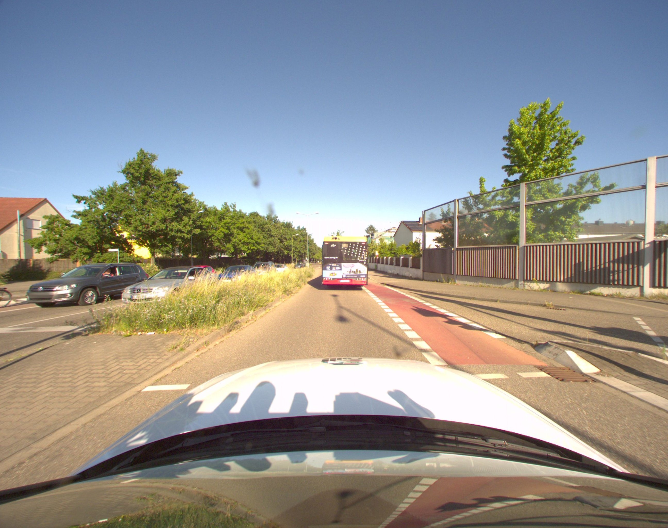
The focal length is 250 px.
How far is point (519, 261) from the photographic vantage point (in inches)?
504

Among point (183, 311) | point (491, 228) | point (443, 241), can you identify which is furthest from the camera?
point (443, 241)

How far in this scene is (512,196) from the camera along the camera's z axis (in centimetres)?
1491

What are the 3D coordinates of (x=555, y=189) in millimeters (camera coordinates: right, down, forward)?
(12149, -4034, 13995)

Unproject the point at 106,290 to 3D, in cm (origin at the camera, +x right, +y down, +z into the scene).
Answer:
(-989, 117, 1066)

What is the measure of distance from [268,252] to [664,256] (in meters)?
61.8

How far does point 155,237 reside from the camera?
27.8m

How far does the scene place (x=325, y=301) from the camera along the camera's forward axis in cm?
1025

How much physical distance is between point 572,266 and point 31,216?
58775 millimetres

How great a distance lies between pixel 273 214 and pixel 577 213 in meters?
72.3

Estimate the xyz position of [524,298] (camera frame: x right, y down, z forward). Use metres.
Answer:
(7.53, 1.45, 10.14)

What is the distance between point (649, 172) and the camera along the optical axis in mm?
9530

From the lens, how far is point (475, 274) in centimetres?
1502

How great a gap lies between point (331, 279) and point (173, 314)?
8634 mm

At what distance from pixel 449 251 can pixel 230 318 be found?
14.9 meters

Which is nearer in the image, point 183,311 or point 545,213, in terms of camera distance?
point 183,311

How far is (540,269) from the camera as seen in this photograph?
12.1 metres

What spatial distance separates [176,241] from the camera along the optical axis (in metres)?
28.4

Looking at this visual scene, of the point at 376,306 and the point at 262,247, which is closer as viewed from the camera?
the point at 376,306

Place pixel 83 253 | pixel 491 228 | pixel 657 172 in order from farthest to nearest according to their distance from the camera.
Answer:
pixel 83 253 → pixel 491 228 → pixel 657 172

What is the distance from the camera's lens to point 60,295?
914 cm

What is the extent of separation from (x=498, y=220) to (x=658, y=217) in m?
6.32

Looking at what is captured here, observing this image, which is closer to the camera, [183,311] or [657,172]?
[183,311]
